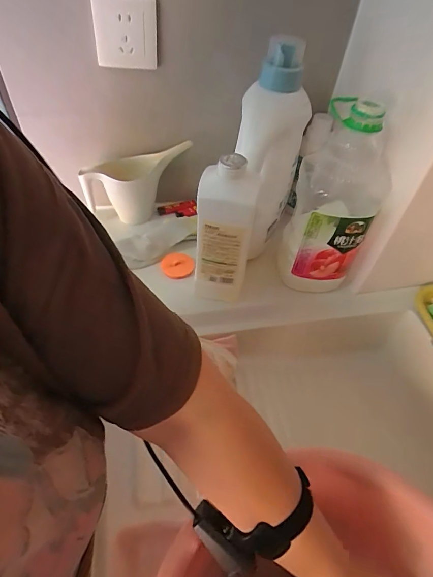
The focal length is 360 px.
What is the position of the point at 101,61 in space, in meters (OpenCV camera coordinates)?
(-0.176, -0.348, 0.552)

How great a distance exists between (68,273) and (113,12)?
0.49m

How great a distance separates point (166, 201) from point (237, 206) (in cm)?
33.0

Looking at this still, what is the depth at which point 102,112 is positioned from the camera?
0.57 m

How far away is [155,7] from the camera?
51.1 cm

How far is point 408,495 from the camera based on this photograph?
0.41 metres

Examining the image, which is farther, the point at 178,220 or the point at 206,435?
the point at 178,220

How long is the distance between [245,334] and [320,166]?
278mm

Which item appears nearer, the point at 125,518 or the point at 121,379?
the point at 121,379

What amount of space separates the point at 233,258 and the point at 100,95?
33.2cm

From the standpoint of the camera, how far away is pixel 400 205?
1.732 ft

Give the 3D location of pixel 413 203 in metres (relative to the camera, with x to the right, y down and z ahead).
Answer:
(0.408, -0.176, 0.748)

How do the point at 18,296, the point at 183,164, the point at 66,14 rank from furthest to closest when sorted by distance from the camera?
the point at 183,164, the point at 66,14, the point at 18,296

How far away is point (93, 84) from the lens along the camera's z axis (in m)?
0.56

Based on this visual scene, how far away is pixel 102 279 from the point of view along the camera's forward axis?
230mm

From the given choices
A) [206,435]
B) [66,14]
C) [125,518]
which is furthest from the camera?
[66,14]

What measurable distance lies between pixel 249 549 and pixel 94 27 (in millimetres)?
677

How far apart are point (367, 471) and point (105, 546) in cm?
30.5

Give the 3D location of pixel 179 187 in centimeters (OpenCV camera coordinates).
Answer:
(-7.5, -20.4, 72.6)

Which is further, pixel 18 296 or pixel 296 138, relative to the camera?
pixel 296 138

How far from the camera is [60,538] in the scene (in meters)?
0.21

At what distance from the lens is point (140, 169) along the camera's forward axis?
64.3 centimetres

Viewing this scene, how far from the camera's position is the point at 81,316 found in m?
0.22
